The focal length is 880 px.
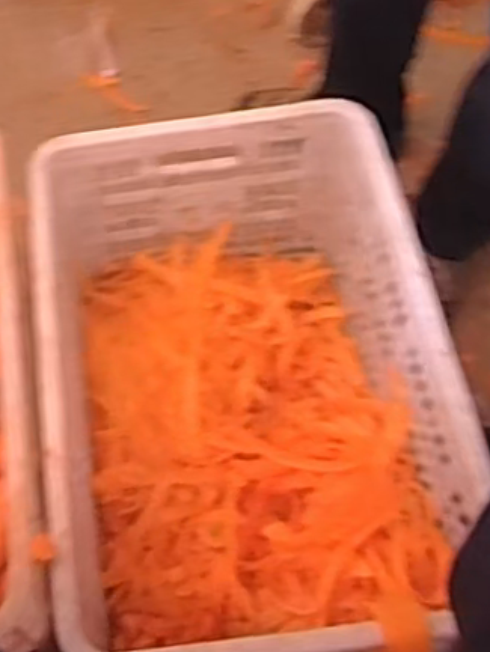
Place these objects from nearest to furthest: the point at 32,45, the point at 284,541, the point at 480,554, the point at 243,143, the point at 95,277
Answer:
1. the point at 480,554
2. the point at 284,541
3. the point at 243,143
4. the point at 95,277
5. the point at 32,45

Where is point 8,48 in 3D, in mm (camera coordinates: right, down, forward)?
(-367, -432, 1304)

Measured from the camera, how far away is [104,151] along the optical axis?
91.2 cm

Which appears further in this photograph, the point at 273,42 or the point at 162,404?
the point at 273,42

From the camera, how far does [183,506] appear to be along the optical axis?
907 mm

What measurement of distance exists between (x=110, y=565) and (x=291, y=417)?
25.1 cm

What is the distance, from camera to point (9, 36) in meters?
1.31

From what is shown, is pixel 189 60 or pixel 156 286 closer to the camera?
pixel 156 286

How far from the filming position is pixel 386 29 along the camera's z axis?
996mm

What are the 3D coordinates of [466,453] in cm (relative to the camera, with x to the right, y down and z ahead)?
(17.9, 10.3, 76.5)

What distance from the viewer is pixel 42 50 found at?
1.30m

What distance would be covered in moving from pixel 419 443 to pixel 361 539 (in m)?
0.10

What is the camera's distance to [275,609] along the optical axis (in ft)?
2.75

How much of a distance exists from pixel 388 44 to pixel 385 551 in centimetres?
56.0

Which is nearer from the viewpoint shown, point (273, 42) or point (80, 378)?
point (80, 378)

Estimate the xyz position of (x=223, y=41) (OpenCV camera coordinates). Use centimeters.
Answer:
(-3.3, -45.0, 135.9)

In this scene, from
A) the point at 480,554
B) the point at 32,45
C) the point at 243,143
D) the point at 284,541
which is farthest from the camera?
the point at 32,45

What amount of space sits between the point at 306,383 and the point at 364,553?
25.7cm

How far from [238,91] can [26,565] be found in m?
0.82

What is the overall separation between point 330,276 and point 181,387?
10.37 inches

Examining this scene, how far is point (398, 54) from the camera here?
1040 millimetres

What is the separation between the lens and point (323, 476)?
2.908ft

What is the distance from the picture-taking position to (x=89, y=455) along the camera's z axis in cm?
89.4
